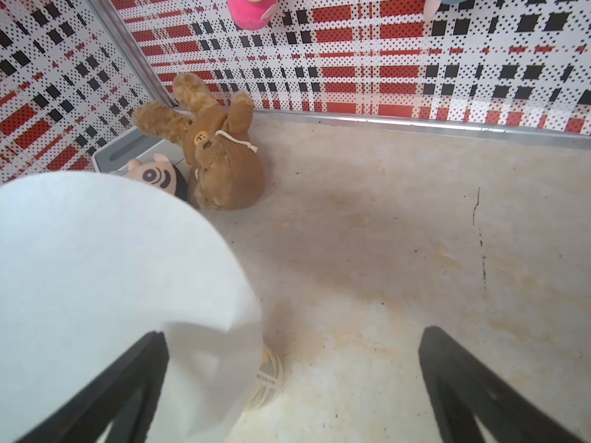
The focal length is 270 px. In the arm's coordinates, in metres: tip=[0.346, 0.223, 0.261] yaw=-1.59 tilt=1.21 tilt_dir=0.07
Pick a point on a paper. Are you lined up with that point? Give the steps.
Paper: pixel (71, 275)
Going straight down, the gripper lands at: (348, 424)
Gap right in the image ≈ -0.069 m
Gap up in the image ≈ 0.017 m
Image right, in the arm's axes = (cos(yaw), sin(yaw)) = (cos(-1.59), sin(-1.59)) = (-0.019, -1.000)
Image up, in the arm's axes = (-sin(yaw), cos(yaw)) = (1.000, -0.019)
Move = gap right × image right + gap up × image up = -0.069 × (-0.019, -1.000) + 0.017 × (1.000, -0.019) = (0.018, 0.069) m
Target = tip + move = (0.346, 0.223) + (0.018, 0.069) = (0.364, 0.292) m
Distance to move = √(0.018² + 0.069²) = 0.071 m
Lined up (within 0.02 m)? 0.071 ≥ 0.02, so no
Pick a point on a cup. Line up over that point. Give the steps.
Cup: pixel (272, 374)
Going straight down, the gripper lands at: (348, 424)
Gap right in the image ≈ -0.067 m
Gap up in the image ≈ 0.033 m
Image right, in the arm's axes = (cos(yaw), sin(yaw)) = (cos(-1.59), sin(-1.59)) = (-0.019, -1.000)
Image up, in the arm's axes = (-sin(yaw), cos(yaw)) = (1.000, -0.019)
Move = gap right × image right + gap up × image up = -0.067 × (-0.019, -1.000) + 0.033 × (1.000, -0.019) = (0.034, 0.066) m
Target = tip + move = (0.346, 0.223) + (0.034, 0.066) = (0.380, 0.289) m
Distance to move = √(0.034² + 0.066²) = 0.074 m
Already lined up (within 0.02 m)? 0.074 ≥ 0.02, so no
